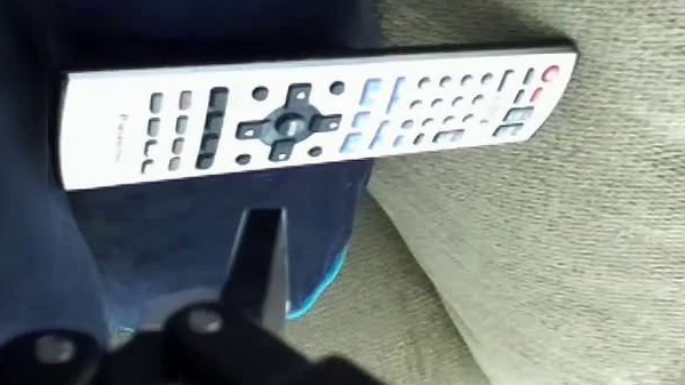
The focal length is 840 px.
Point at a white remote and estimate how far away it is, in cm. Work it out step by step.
Location: (172, 121)
Opposite edges: (60, 132), (566, 82)
Size in the image = √((566 − 60)² + (132 − 82)²) = 508 px
Physical size ≈ 18.0 cm
Depth = focal length × physical size ÷ size in the image = 840 × 18.0 ÷ 508 = 29.8 cm
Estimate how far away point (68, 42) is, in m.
0.274
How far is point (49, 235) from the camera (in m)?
0.259
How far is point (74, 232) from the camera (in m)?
0.282
